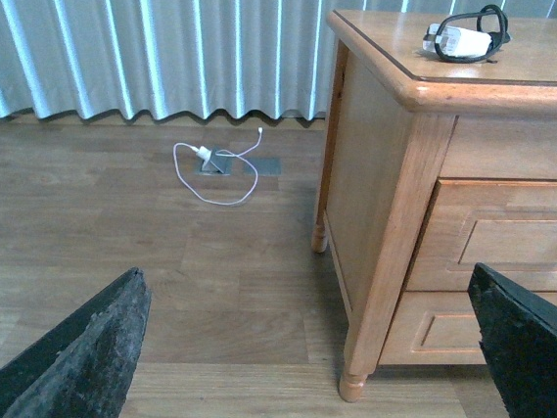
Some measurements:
far object the wooden floor near (149, 250) vs the cabinet near (385, 161):
the wooden floor
pixel (87, 294) distance to camera:
0.8 m
farther object (pixel (209, 292) | pixel (87, 154)):
pixel (87, 154)
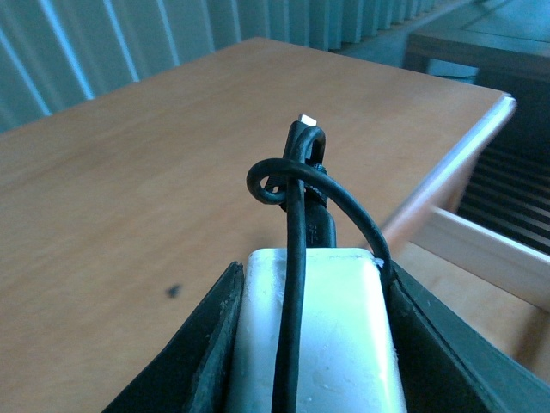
far object pixel (277, 302) vs pixel (509, 366):
pixel (277, 302)
pixel (294, 163) distance to camera:
0.1 m
farther object (pixel (375, 351) | pixel (18, 274)):
pixel (18, 274)
